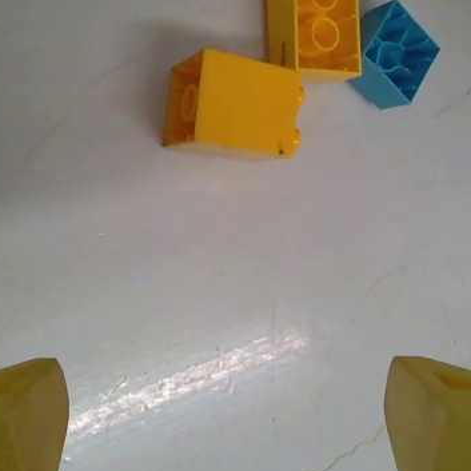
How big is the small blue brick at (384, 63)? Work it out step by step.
Actual span ≈ 3.9 cm
Edges: (365, 98), (410, 17)
Span in the image = sqrt((410 - 365)^2 + (98 - 17)^2) = 93 px
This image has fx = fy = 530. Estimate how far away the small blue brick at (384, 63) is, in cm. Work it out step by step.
Depth = focal length * actual span / span in the image = 530 * 3.9 / 93 = 22.2 cm
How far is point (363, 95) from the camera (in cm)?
23.7
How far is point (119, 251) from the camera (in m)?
0.19
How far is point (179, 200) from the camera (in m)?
0.20
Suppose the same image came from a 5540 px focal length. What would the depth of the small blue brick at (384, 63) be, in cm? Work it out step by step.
Depth = focal length * actual span / span in the image = 5540 * 3.9 / 93 = 232.3 cm
